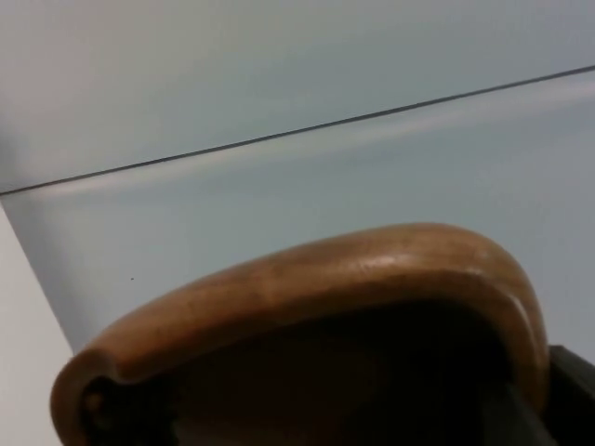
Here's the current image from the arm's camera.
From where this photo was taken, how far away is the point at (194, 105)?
Approx. 19.9in.
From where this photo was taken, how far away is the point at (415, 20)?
Approx. 18.9in.
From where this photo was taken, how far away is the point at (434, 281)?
Approx. 3.6in.
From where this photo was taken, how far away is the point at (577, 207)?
Approx. 21.6in.
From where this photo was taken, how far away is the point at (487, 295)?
Approx. 3.7in.
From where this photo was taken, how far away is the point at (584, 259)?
Approx. 22.4in.
